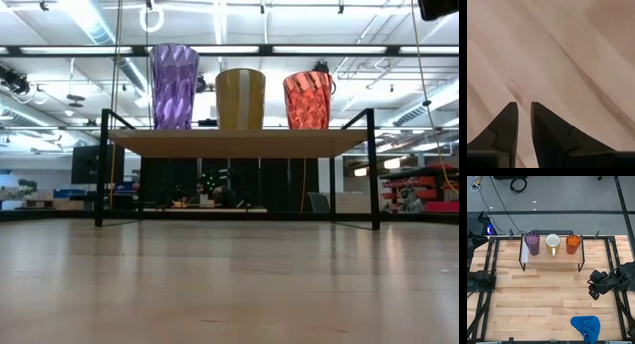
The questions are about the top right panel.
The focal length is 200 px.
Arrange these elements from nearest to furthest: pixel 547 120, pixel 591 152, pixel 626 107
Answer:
pixel 591 152 < pixel 547 120 < pixel 626 107

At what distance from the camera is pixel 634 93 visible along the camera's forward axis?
10.26 inches

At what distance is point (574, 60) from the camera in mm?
267

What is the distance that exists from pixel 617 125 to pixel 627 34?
112mm

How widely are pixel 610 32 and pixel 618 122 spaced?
0.11 metres

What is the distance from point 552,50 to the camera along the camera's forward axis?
0.885 feet

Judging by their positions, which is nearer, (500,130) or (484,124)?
(500,130)

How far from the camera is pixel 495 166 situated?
0.03m

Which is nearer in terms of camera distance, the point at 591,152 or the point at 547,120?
the point at 591,152

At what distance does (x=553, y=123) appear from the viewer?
8.1 cm

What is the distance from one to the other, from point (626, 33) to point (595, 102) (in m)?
0.09

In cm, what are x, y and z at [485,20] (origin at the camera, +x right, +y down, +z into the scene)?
(-9.8, -9.5, 27.8)

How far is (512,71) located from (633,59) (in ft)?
0.50

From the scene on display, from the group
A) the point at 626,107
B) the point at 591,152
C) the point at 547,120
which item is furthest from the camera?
the point at 626,107

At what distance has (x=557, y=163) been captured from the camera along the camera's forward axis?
0.07 metres

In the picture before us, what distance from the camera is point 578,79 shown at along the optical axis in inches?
10.49

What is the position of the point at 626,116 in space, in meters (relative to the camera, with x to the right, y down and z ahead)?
(0.088, 0.039, 0.261)

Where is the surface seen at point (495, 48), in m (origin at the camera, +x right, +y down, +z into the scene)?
(-0.081, -0.052, 0.277)

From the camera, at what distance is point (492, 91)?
0.908ft

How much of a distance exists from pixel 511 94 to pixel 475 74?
6.4 centimetres

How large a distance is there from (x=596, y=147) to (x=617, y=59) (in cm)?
21.3

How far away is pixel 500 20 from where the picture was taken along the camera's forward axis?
0.906 feet
